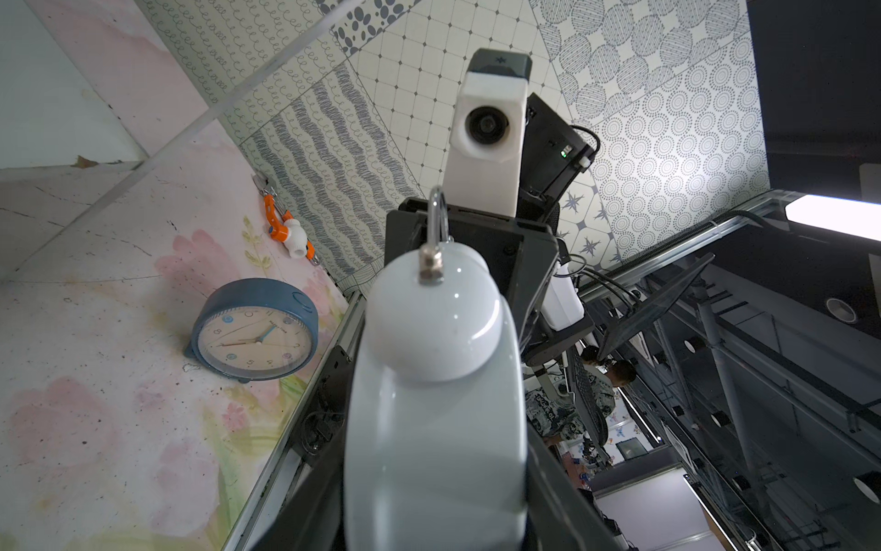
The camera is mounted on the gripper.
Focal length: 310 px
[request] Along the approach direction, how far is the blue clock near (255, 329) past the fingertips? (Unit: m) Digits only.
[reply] 0.212
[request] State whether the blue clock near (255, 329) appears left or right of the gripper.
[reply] left
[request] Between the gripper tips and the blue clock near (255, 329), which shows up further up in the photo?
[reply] the blue clock near (255, 329)
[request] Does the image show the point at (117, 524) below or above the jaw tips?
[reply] below
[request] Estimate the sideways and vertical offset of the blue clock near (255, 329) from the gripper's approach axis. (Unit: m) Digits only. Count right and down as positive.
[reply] (-0.197, 0.122)
